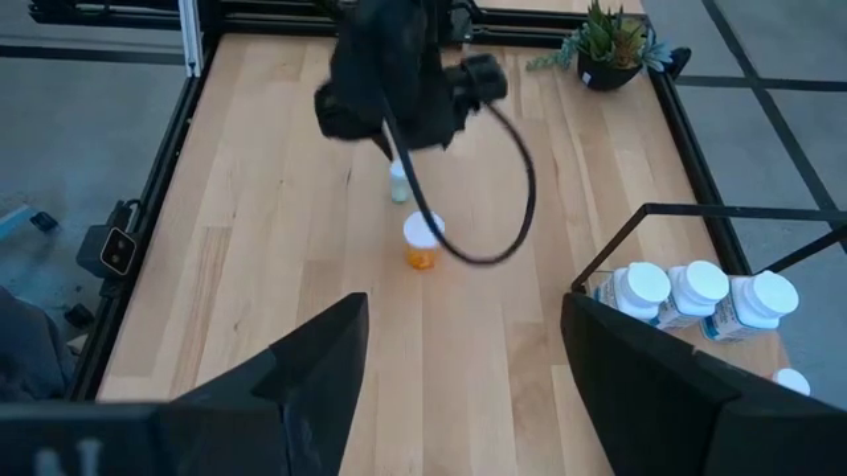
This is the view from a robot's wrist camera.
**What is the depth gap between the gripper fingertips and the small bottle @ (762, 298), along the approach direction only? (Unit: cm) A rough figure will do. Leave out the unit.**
24

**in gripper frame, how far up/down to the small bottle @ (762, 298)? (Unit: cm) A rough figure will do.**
down 13

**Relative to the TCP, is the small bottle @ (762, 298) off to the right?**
yes

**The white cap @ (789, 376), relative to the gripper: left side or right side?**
right

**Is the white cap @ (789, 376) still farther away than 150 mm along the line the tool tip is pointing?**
yes

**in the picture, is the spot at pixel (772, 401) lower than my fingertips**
yes

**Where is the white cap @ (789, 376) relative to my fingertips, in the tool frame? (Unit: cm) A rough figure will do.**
right 31, down 19, forward 21

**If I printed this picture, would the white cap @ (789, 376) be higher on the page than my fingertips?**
no

